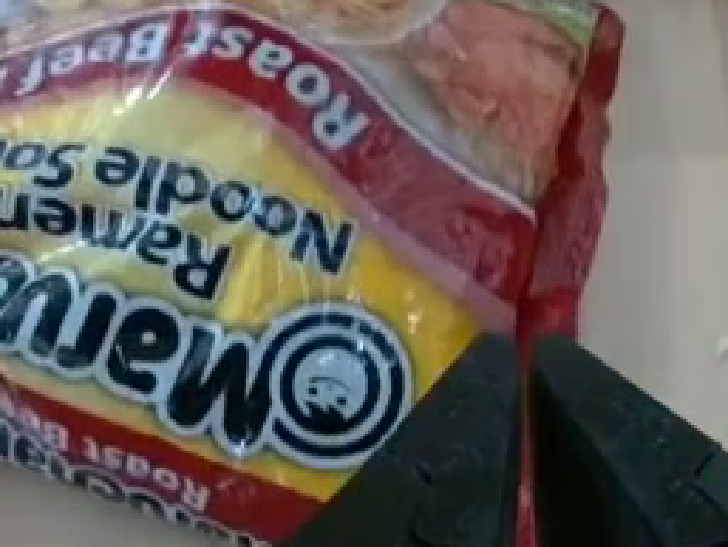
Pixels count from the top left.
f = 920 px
the surface at (386, 327) observed depth (cm) ... 13.4
the surface at (199, 94) depth from viewpoint (cm) ... 13.9
the surface at (301, 452) camera distance (cm) ... 13.1
3D distance between the surface at (199, 94) and the surface at (301, 452) (cm) ... 5.5
the surface at (352, 92) z-depth (cm) ... 14.4
the surface at (332, 401) distance to camera (cm) ... 13.1
